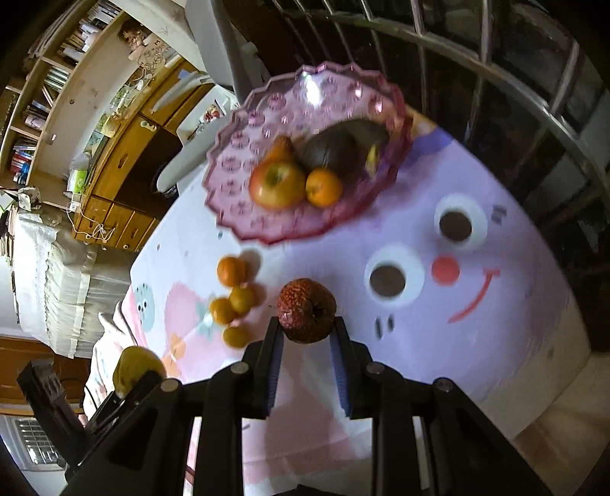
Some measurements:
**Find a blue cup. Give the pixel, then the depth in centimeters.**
Can't see any blue cup

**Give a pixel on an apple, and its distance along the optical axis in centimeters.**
(x=275, y=184), 23.9 cm

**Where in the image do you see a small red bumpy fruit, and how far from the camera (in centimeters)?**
(x=305, y=314), 10.9 cm

